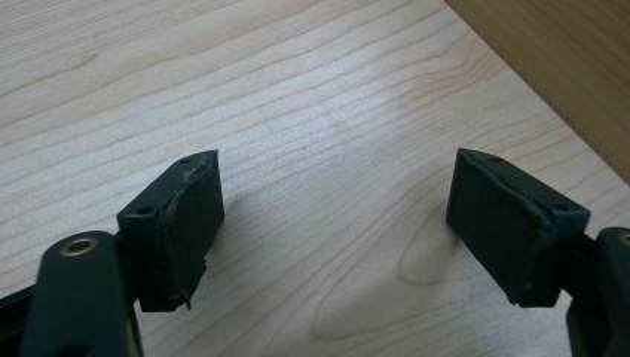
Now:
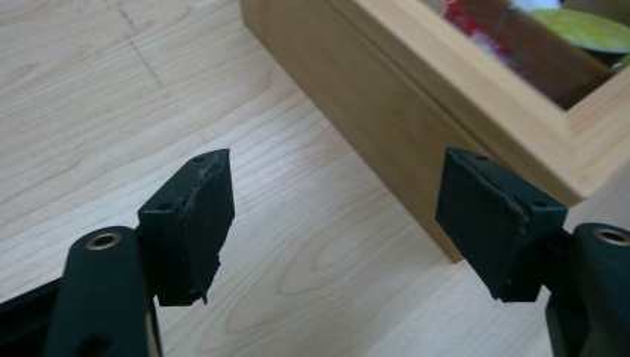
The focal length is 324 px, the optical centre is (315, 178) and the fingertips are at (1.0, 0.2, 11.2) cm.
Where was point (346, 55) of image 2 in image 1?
out of view
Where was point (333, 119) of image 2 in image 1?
[473, 24]
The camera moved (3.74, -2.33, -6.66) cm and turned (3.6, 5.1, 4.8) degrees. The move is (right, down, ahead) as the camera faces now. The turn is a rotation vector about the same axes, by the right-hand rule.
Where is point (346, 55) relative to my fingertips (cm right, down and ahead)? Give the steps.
Same point in image 1: out of view, so can't triangulate
Depth ~ 15.9 cm
Right of the camera = (x - centre x) * depth / focal length = (346 - 315) * 15.9 / 324 = 1.5 cm
Down from the camera = (y - centre y) * depth / focal length = (55 - 178) * 15.9 / 324 = -6.0 cm
Offset = (right, down, depth) - fingertips = (1.5, -6.0, 15.9) - (1.0, 0.2, 11.2) = (0.5, -6.2, 4.7) cm
If I closed now, would that point be between the fingertips? no
